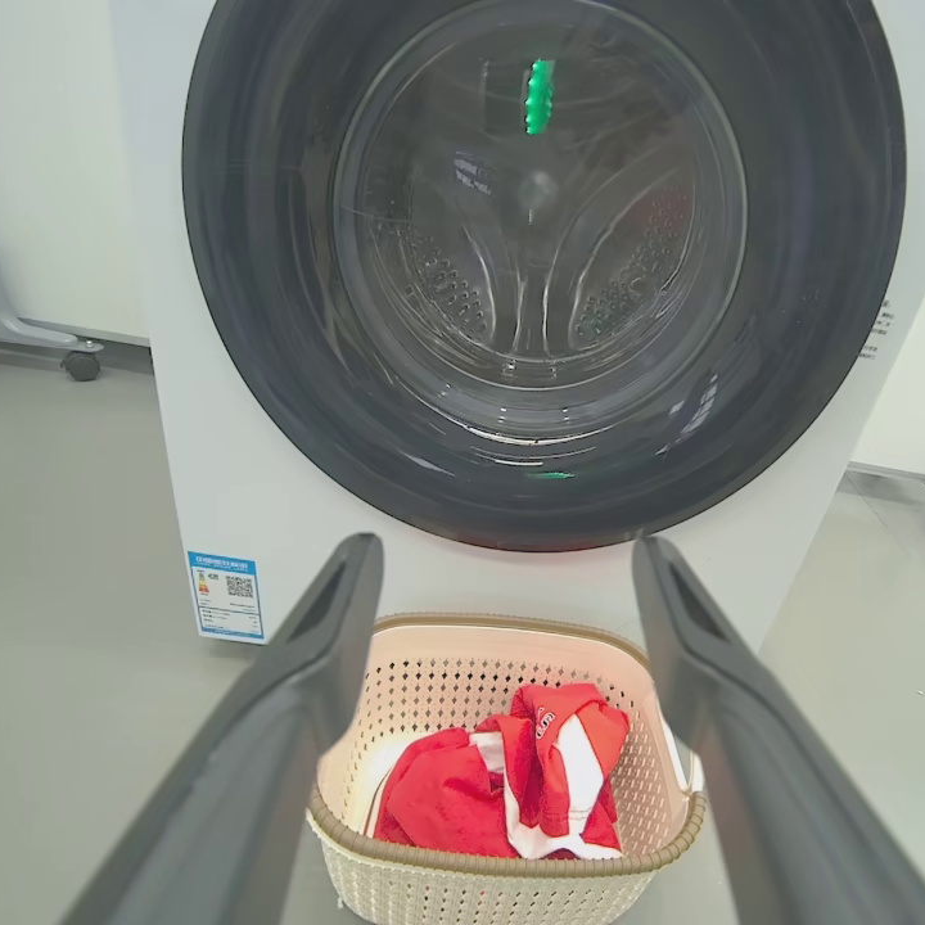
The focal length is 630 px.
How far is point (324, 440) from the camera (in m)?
0.514
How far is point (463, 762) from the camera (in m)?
0.506
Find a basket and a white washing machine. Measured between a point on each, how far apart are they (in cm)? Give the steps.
Basket: at (451, 659), depth ~ 60.0 cm
White washing machine: at (526, 220), depth ~ 48.8 cm
Gap in the image plane ~ 37.7 cm
Depth gap = 60.0 - 48.8 = 11.2 cm
Straight-line distance = sqrt(gap in the image plane**2 + depth gap**2) = sqrt(37.7**2 + 11.2**2) = 39.3 cm
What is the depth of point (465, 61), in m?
0.426
